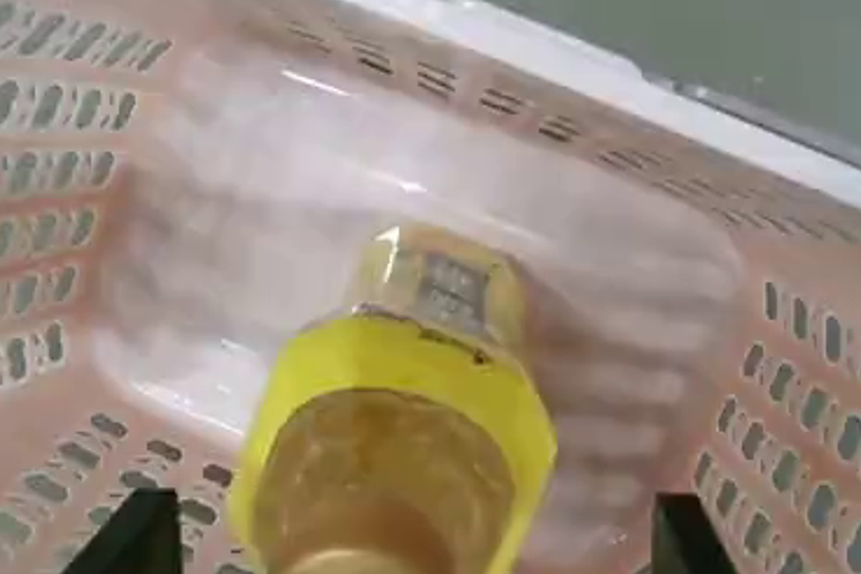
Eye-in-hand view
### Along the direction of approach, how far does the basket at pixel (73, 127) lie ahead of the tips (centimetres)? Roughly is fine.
14 cm

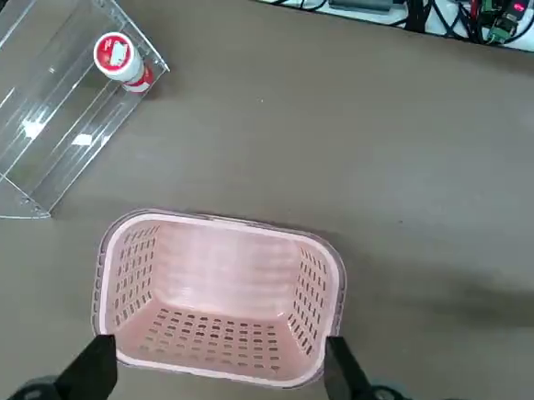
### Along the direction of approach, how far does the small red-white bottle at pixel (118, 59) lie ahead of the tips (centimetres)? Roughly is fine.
32 cm

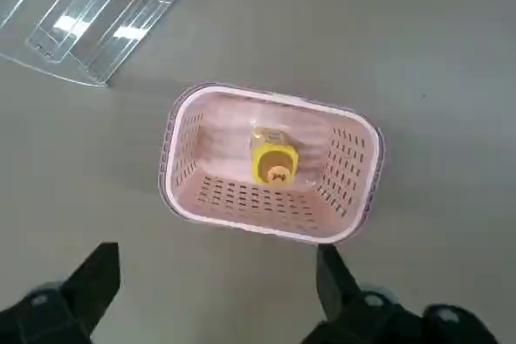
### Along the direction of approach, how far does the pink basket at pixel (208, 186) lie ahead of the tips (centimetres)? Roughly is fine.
39 cm

